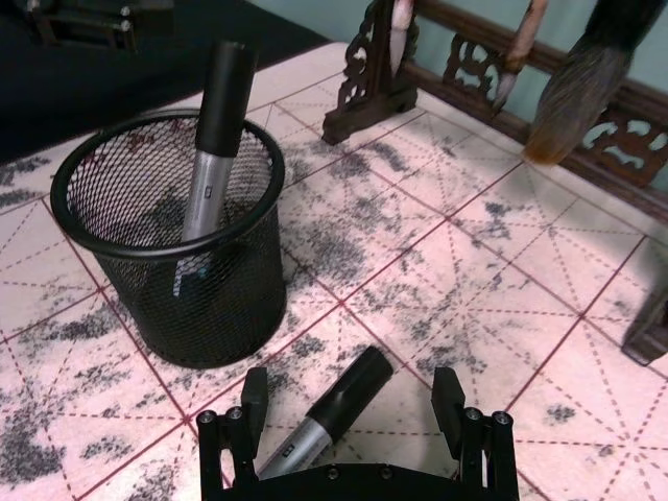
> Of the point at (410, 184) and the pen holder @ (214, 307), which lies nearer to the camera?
The pen holder @ (214, 307)
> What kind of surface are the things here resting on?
A pale, ink-smudged sheet or mat with a red grid
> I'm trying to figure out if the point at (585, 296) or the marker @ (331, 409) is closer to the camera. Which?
The marker @ (331, 409)
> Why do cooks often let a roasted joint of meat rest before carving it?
Resting helps the meat hold on to its juices, so less runs out when it is sliced.
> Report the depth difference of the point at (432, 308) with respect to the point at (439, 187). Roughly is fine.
About -68 millimeters
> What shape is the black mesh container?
It is a round cup that is a little wider at the top than at the bottom.
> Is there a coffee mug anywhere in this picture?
No, there isn't.
